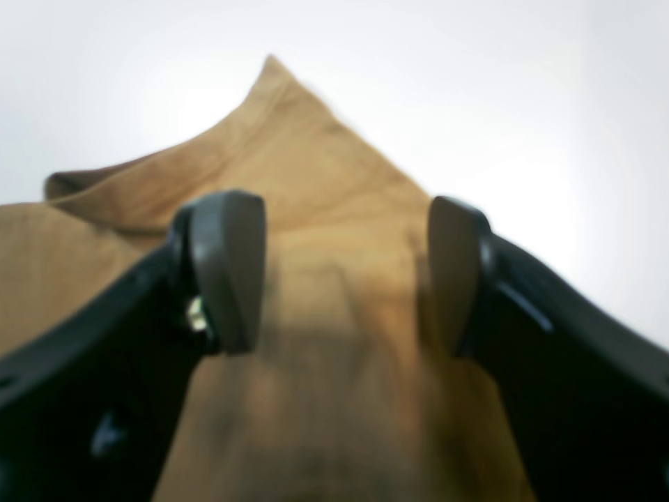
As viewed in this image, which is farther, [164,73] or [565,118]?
[164,73]

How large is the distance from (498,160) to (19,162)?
0.28 m

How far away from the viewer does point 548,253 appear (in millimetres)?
150

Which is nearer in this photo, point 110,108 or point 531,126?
point 531,126

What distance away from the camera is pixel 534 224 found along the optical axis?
153 mm

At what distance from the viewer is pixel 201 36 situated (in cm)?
21.4

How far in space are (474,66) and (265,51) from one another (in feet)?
0.35

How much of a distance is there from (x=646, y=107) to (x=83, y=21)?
0.996 feet

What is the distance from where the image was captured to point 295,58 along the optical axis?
0.20 m

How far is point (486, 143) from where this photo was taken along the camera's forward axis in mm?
163

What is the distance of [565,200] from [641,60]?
0.211 feet

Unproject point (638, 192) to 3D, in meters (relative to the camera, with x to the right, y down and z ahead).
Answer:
(0.118, -0.023, 0.144)

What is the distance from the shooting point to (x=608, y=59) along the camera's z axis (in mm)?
152

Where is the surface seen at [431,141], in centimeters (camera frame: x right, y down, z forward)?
(4.4, -4.9, 17.0)

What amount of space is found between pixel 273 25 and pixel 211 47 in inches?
1.47

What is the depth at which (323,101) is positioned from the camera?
0.615ft

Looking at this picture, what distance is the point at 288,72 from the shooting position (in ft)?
0.64

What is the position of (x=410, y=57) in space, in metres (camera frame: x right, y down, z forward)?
(0.036, -0.090, 0.177)

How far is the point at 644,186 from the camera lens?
14.3 centimetres

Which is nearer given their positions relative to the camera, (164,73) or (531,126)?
(531,126)

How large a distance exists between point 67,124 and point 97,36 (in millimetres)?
57
